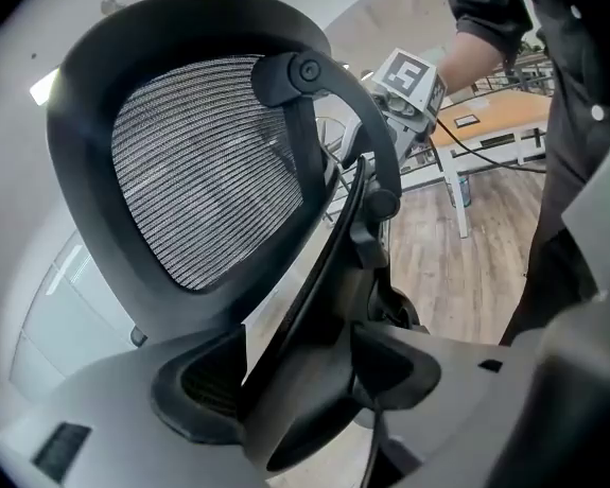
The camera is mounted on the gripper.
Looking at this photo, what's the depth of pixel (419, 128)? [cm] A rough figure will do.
16 cm

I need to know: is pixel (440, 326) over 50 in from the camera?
no

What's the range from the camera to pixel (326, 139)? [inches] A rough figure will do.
67 in

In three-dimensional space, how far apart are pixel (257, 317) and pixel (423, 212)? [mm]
2227 mm

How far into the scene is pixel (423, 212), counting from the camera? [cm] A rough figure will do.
131 cm

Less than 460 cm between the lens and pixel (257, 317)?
yes

